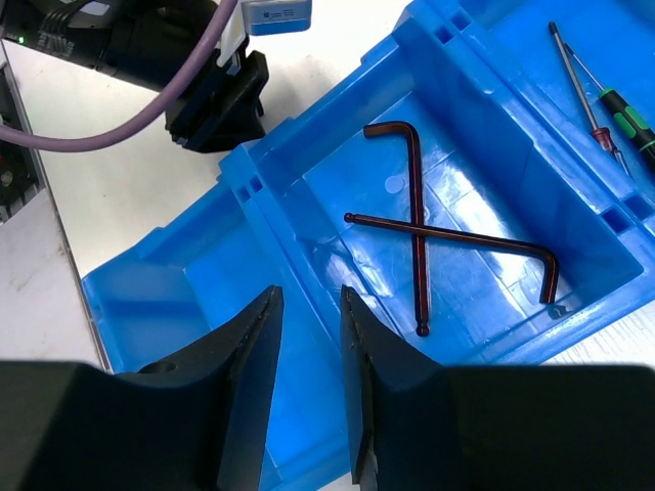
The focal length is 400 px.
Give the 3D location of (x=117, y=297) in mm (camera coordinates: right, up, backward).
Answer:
(-161, -35, -305)

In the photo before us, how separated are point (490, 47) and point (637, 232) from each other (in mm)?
120

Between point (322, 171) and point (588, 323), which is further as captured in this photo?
point (322, 171)

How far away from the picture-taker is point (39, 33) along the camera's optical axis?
8.77 inches

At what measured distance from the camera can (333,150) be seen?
0.357 metres

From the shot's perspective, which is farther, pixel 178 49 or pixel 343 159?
pixel 343 159

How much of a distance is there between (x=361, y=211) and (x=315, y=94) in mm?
127

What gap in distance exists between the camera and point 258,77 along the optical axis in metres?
0.273

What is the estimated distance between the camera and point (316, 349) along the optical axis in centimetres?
33.8

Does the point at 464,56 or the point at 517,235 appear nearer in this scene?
the point at 464,56

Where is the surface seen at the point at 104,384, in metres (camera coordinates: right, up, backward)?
(-0.021, -0.012, -0.037)

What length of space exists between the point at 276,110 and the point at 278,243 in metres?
0.201

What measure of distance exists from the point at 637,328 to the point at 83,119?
0.603 m

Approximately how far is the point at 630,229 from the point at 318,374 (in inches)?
9.45

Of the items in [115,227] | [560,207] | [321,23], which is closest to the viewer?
[560,207]

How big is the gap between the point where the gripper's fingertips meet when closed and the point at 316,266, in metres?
0.091

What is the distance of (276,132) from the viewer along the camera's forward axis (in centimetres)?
32.3

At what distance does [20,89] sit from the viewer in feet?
1.821

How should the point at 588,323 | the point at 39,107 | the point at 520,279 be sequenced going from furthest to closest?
1. the point at 39,107
2. the point at 520,279
3. the point at 588,323

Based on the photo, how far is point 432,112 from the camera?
1.079 feet

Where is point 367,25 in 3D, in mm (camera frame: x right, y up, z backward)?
(37, 210, -369)

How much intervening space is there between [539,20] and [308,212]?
9.27 inches

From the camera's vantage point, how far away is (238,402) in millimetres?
76

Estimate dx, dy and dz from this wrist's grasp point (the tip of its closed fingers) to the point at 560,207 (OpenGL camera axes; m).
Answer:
(0.132, 0.041, -0.066)

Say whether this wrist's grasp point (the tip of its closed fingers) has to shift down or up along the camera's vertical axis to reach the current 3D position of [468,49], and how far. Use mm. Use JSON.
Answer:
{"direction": "up", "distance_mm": 128}

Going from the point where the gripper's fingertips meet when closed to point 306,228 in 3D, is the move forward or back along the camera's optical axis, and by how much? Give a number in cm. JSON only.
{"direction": "forward", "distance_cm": 12.4}

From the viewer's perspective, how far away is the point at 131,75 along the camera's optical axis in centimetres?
26.4
